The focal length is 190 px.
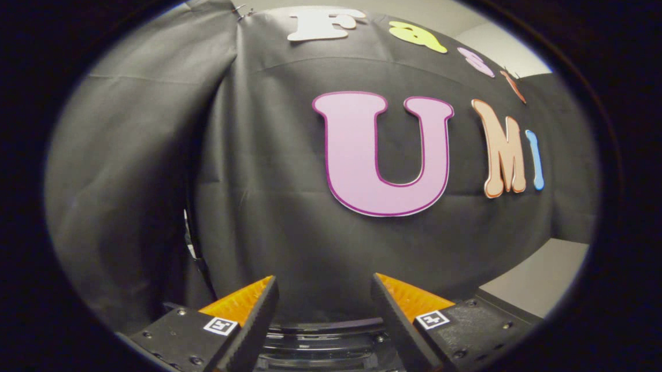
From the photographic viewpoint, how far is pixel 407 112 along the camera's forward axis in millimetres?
370

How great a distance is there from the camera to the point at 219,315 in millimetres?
63

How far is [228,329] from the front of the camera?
4.9 centimetres

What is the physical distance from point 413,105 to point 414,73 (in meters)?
0.13

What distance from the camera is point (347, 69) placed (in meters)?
0.37

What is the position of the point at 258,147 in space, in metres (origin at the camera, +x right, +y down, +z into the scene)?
(-0.153, -0.096, 0.377)

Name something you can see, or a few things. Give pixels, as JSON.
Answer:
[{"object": "washing machine", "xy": [321, 354]}, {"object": "dark cable", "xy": [193, 238]}]

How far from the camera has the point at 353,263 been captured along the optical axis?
37.3 centimetres

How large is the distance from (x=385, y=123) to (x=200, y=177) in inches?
16.19

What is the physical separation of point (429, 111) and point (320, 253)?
0.44 metres

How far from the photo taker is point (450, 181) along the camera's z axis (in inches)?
14.71

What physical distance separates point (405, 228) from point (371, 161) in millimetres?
179

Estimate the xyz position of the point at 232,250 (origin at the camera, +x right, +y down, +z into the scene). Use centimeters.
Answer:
(-22.0, 16.0, 35.6)

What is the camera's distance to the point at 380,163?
0.38m

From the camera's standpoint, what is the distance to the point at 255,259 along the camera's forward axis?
0.37m
